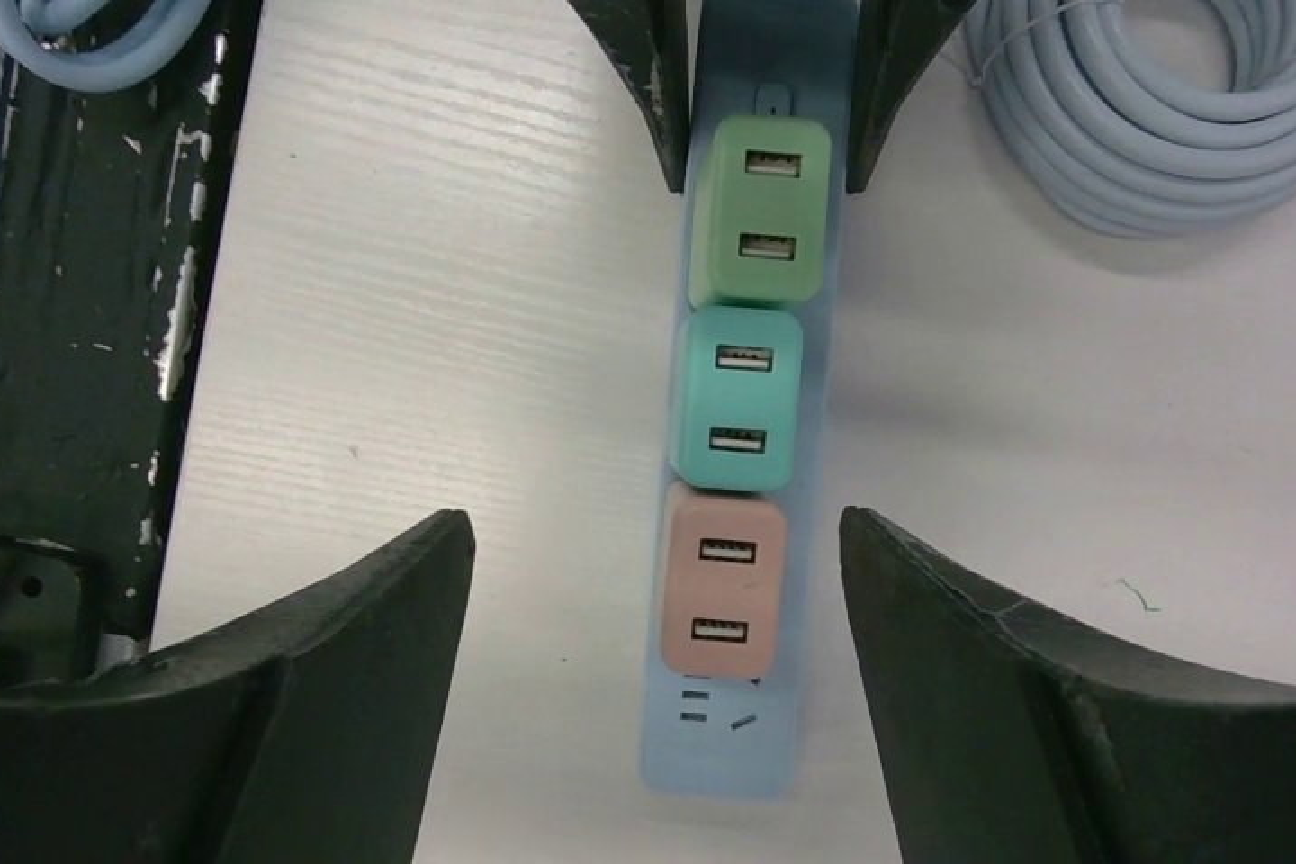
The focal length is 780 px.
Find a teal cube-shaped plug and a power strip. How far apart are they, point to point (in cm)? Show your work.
Teal cube-shaped plug: at (740, 342), depth ≈ 16.8 cm
Power strip: at (778, 44), depth ≈ 20.6 cm
Gap in the image plane ≈ 8.5 cm
Depth gap = 20.6 − 16.8 = 3.8 cm
Straight-line distance = √(gap in the image plane² + depth gap²) = √(8.5² + 3.8²) = 9.3 cm
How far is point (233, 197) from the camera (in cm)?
23.6
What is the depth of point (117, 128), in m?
0.233
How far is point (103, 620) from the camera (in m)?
0.240
